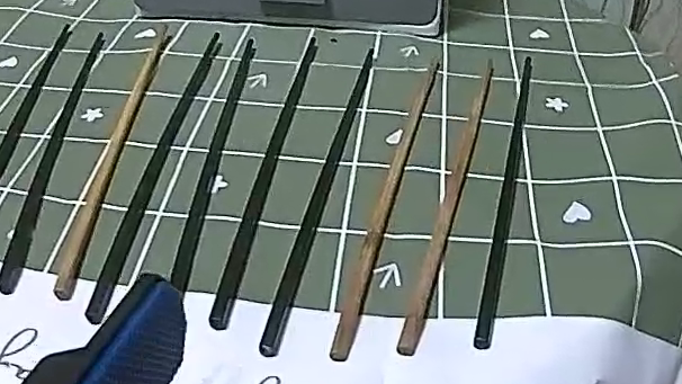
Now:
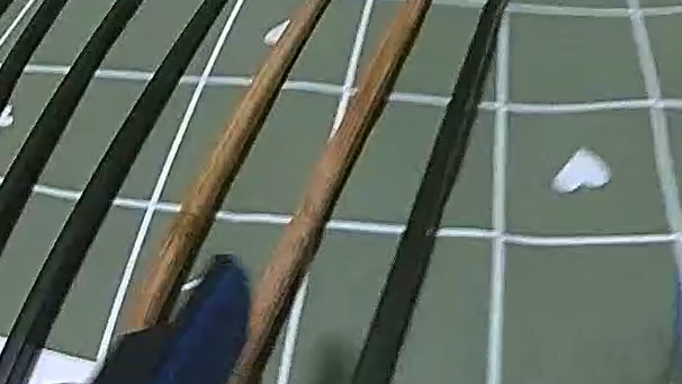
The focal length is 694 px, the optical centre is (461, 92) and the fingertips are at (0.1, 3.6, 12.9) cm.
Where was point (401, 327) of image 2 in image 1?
[497, 284]
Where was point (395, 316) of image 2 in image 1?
[494, 279]
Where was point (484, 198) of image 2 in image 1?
[528, 225]
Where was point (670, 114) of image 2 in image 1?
[622, 183]
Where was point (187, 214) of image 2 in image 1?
[372, 235]
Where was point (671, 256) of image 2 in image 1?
[629, 252]
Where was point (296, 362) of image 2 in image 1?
[446, 301]
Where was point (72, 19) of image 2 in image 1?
[246, 122]
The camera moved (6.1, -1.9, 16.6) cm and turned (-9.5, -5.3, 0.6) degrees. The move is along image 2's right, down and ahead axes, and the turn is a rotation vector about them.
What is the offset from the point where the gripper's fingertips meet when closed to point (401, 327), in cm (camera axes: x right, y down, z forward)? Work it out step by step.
In image 1: (497, 284)
Lens distortion: small
Without the rotation = (497, 284) rotated by (9.5, 5.3, -0.6) degrees = (561, 165)
Disparity in y = 165 - 327 = -162 px
Pixels from centre = 165 - 92 = 73 px
Depth = (focal length * move down - pixels from centre * move ahead) / disparity = (694 * (-1.9) - 73 * 16.6) / (-162) = (-1318.6 - 1211.8) / (-162) = -2530.4 / (-162) = 15.6 cm
Right of the camera ≈ -1.4 cm
Down from the camera ≈ 5.5 cm
From the fingertips = (right, down, depth) - fingertips = (-1.4, 5.5, 15.6) - (0.1, 3.6, 12.9) = (-1.5, 1.9, 2.7) cm
Would the fingertips close on that exact spot? no
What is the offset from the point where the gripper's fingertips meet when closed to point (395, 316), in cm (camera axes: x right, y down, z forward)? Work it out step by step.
In image 1: (494, 279)
Lens distortion: small
Without the rotation = (494, 279) rotated by (9.5, 5.3, -0.6) degrees = (558, 160)
Disparity in x = 558 - 395 = 163 px
Pixels from centre = 558 - 461 = 97 px
Depth = (focal length * move right - pixels from centre * move ahead) / disparity = (694 * 6.1 - 97 * 16.6) / 163 = (4233.4 - 1610.2) / 163 = 2623.2 / 163 = 16.1 cm
Right of the camera ≈ -1.6 cm
Down from the camera ≈ 5.4 cm
From the fingertips = (right, down, depth) - fingertips = (-1.6, 5.4, 16.1) - (0.1, 3.6, 12.9) = (-1.7, 1.8, 3.2) cm
Would the fingertips close on that exact spot? no
